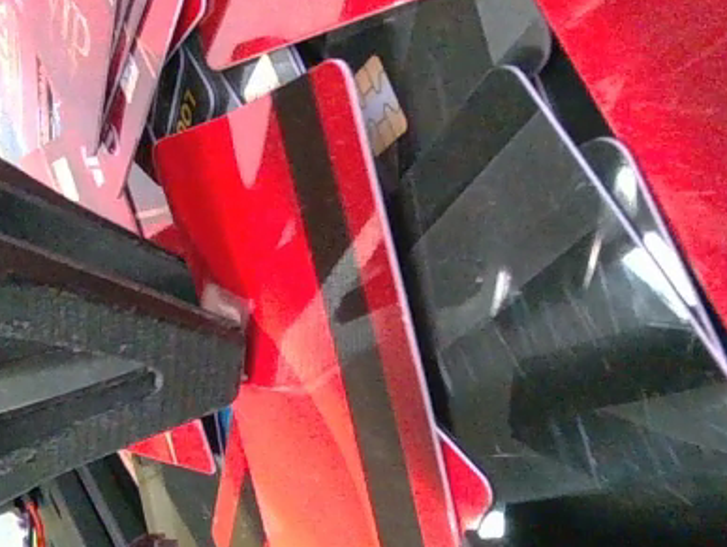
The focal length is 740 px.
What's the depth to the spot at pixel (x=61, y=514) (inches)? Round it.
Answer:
The depth is 11 inches.
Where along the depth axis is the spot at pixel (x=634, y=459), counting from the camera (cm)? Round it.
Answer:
Looks like 7 centimeters.
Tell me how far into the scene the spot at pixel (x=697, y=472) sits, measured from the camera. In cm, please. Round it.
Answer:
I'd estimate 7 centimeters.
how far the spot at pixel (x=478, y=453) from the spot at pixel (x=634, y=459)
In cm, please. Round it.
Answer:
Close to 2 centimeters.
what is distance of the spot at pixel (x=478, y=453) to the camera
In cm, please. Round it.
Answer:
Its depth is about 9 centimeters.
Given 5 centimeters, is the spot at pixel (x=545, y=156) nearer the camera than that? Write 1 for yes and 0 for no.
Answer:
0
